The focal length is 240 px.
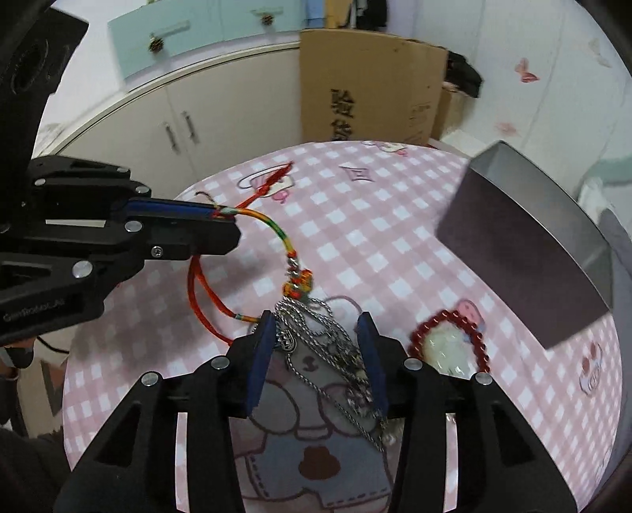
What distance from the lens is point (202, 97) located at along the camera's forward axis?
586 mm

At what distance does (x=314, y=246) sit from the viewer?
16.6 cm

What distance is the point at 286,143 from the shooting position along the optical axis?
0.964 meters

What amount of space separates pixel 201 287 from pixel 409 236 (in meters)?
0.149

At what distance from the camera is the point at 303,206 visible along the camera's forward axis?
188 millimetres

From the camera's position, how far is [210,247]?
10.3 cm

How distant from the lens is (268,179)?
8.09 inches

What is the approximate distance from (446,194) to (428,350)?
148 mm

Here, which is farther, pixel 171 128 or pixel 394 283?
pixel 171 128

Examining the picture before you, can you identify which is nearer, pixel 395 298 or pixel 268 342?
pixel 268 342

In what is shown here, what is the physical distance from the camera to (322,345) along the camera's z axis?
4.99 inches

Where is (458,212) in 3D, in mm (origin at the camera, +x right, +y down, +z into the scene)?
(96, -30, 142)

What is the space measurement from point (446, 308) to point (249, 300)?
0.123 metres

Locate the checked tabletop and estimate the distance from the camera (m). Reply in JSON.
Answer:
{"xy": [356, 205], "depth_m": 0.188}

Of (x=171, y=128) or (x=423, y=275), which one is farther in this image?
(x=171, y=128)

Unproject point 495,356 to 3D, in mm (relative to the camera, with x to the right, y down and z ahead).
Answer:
(116, 64, 116)

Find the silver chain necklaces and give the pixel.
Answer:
(316, 336)

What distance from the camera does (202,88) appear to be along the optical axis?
565mm

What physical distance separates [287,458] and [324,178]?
20.8cm
